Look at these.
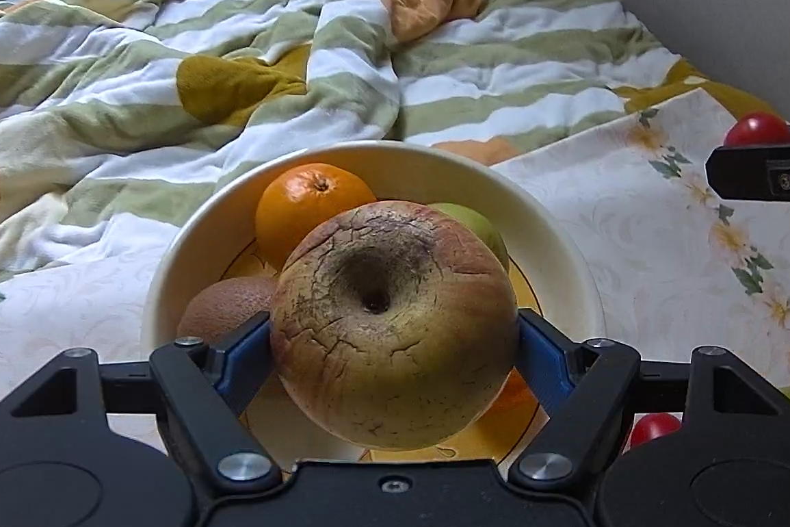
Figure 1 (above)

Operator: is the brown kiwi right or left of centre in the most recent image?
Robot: left
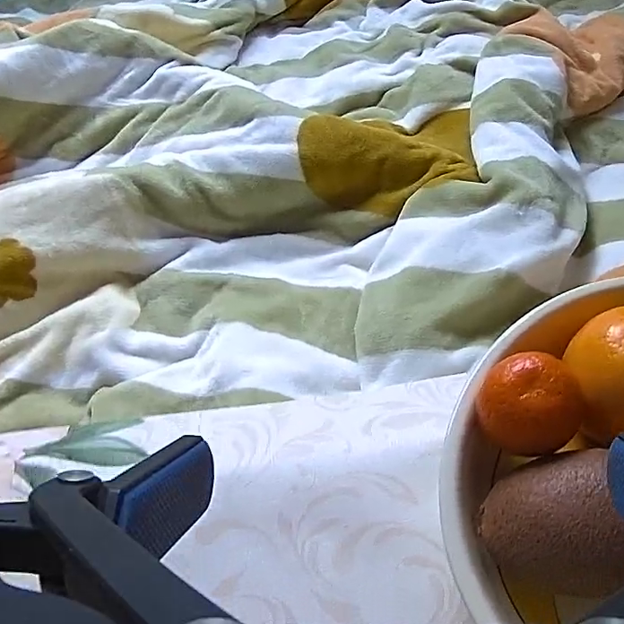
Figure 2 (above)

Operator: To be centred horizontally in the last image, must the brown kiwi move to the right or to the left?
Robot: left
